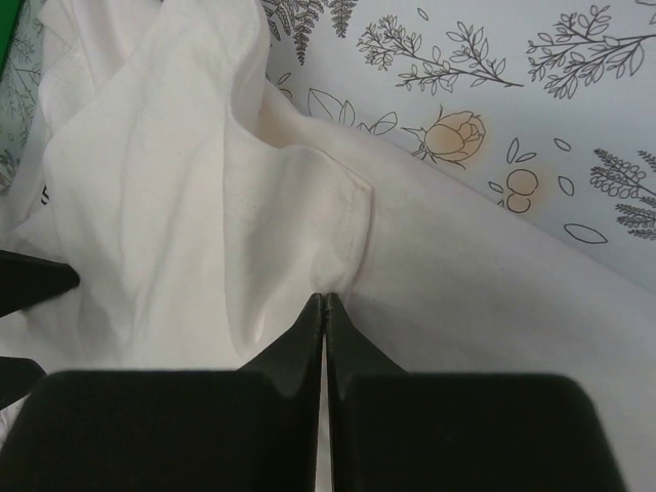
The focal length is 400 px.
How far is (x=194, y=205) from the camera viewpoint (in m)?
0.183

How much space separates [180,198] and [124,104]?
0.195ft

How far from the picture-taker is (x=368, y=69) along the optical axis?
5.71 inches

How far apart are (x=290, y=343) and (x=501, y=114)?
0.095 metres

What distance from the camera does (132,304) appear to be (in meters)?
0.208

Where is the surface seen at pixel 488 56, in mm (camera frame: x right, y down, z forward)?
(50, -61, 126)

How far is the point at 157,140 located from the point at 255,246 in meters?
0.078

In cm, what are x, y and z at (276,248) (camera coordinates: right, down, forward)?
(-2.1, -0.1, 16.2)

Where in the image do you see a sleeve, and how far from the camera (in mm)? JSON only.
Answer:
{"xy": [309, 205], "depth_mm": 154}

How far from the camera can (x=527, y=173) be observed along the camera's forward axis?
0.400ft

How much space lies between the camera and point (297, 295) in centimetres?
16.1

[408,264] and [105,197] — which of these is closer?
[408,264]

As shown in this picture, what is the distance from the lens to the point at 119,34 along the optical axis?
0.676 ft

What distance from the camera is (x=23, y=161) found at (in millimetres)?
262

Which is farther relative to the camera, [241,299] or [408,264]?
[241,299]

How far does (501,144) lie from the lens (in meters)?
0.125

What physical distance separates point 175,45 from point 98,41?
2.38 inches

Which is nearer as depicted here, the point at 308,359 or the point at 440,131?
the point at 308,359
